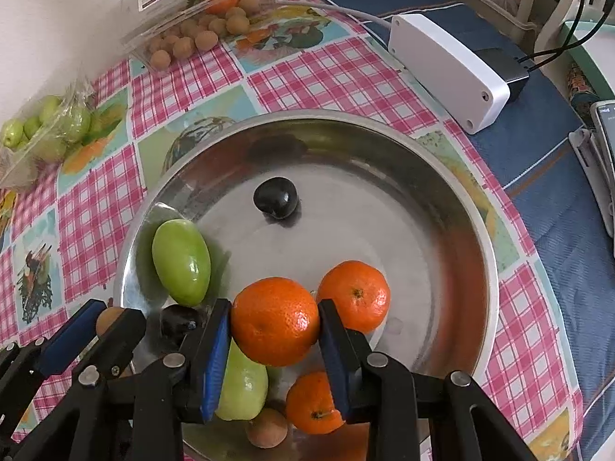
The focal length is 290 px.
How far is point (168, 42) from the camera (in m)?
0.238
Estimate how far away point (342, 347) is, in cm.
8.4
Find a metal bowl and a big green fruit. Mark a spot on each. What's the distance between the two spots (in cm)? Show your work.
Metal bowl: pixel (379, 201), depth ≈ 17.2 cm
Big green fruit: pixel (181, 257), depth ≈ 16.4 cm
Offset across the image ≈ 12.8 cm
Depth offset = 17.2 − 16.4 = 0.8 cm
Distance = √(offset across the image² + depth offset²) = √(12.8² + 0.8²) = 12.8 cm
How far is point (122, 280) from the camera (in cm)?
17.0
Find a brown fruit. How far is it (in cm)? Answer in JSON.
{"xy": [266, 429], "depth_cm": 13.2}
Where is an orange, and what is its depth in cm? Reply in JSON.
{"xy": [274, 320], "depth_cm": 9.9}
